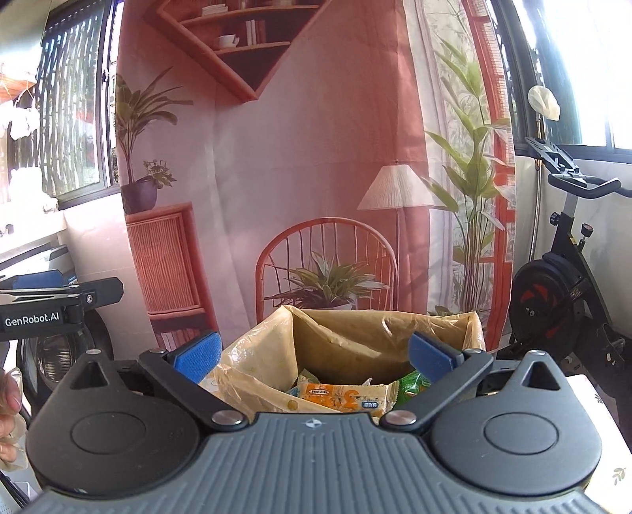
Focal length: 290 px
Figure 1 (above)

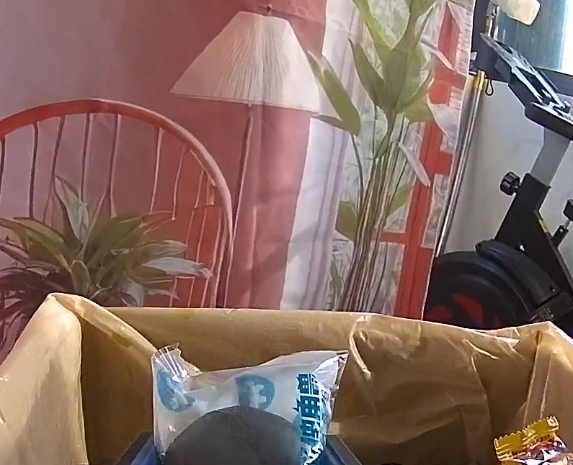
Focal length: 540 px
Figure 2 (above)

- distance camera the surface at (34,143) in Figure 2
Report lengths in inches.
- Judging by eye, the surface at (34,143) in Figure 2 is 20.3 inches from the camera.
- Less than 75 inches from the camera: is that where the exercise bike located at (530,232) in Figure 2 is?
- Yes.
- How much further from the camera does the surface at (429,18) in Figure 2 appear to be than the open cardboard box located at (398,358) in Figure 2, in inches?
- Relative to the open cardboard box located at (398,358) in Figure 2, the surface at (429,18) in Figure 2 is further back by 22.1 inches.
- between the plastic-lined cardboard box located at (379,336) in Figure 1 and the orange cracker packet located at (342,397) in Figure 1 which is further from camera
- Out of the plastic-lined cardboard box located at (379,336) in Figure 1 and the orange cracker packet located at (342,397) in Figure 1, the one further from the camera is the plastic-lined cardboard box.
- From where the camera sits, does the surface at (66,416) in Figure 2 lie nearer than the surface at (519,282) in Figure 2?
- Yes.
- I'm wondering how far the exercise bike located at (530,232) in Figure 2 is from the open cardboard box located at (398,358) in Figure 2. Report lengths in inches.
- As the crow flies, the open cardboard box located at (398,358) in Figure 2 to the exercise bike located at (530,232) in Figure 2 is 38.7 inches.
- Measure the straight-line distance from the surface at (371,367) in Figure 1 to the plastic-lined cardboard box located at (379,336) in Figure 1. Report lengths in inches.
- Between the surface at (371,367) in Figure 1 and the plastic-lined cardboard box located at (379,336) in Figure 1, the distance is 2.0 inches.
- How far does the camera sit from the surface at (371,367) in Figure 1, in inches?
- The surface at (371,367) in Figure 1 is at a depth of 16.6 inches.
